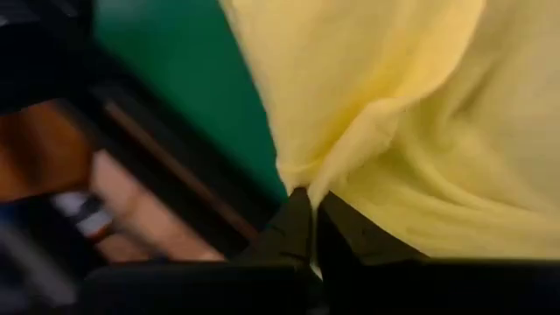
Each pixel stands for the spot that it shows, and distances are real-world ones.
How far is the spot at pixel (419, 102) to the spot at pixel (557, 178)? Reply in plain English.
I get 5.8 cm.
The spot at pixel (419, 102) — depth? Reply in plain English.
11.4 cm.
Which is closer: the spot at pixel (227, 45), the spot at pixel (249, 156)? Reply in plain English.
The spot at pixel (227, 45) is closest.
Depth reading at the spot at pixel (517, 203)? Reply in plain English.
Estimated at 11.5 cm.
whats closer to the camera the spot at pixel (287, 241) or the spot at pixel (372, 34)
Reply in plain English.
The nearer one is the spot at pixel (287, 241).
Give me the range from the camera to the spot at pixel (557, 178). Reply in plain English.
Roughly 10.6 cm.
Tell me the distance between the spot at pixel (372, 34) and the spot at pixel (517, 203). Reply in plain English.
Looks like 9.1 cm.
